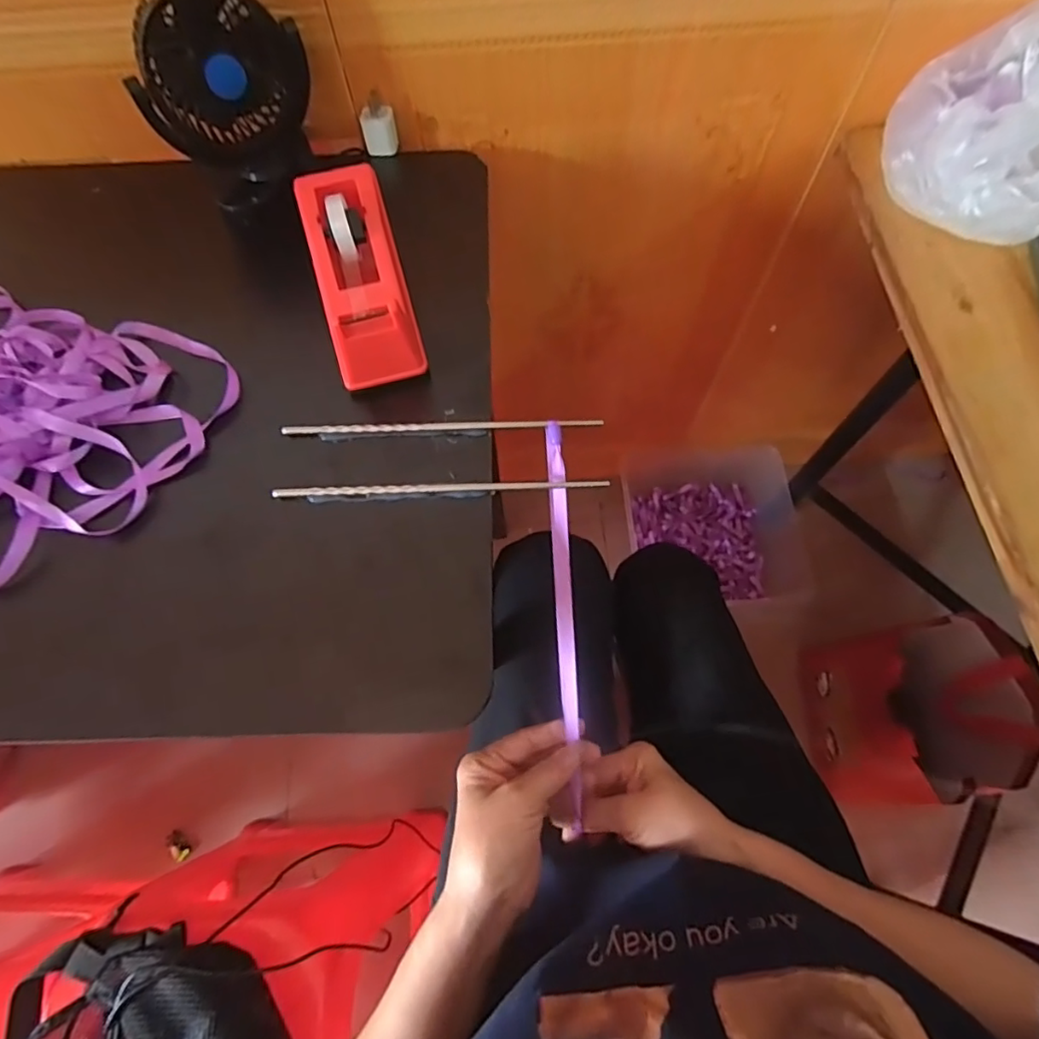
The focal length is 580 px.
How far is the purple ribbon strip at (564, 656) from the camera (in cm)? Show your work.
Opposite edges: (554, 421), (577, 836)
Actual size ≈ 29.4 cm
Apparent size = √((577 - 554)² + (836 - 421)²) = 416 px
Depth = focal length × actual size / apparent size = 580 × 29.4 / 416 = 41.0 cm
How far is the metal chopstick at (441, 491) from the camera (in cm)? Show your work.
Opposite edges: (271, 493), (608, 486)
Actual size ≈ 22.7 cm
Apparent size = √((608 - 271)² + (493 - 486)²) = 337 px
Depth = focal length × actual size / apparent size = 580 × 22.7 / 337 = 39.1 cm
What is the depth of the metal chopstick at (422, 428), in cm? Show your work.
Opposite edges: (279, 431), (603, 422)
Actual size ≈ 22.6 cm
Apparent size = √((603 - 279)² + (431 - 422)²) = 324 px
Depth = focal length × actual size / apparent size = 580 × 22.6 / 324 = 40.5 cm
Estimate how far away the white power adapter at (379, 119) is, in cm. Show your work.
Opposite edges: (371, 90), (384, 157)
Actual size ≈ 6.0 cm
Apparent size = √((384 - 371)² + (157 - 90)²) = 68 px
Depth = focal length × actual size / apparent size = 580 × 6.0 / 68 = 51.2 cm
